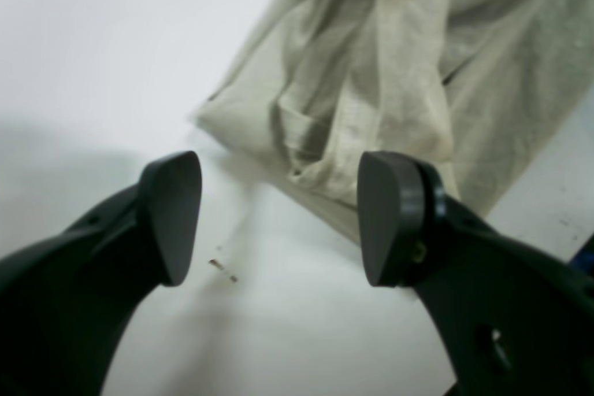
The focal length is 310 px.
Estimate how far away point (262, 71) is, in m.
0.19
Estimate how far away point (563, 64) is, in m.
0.19
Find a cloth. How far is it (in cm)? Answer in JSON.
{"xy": [436, 70], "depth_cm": 17.7}
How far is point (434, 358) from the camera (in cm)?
22.2
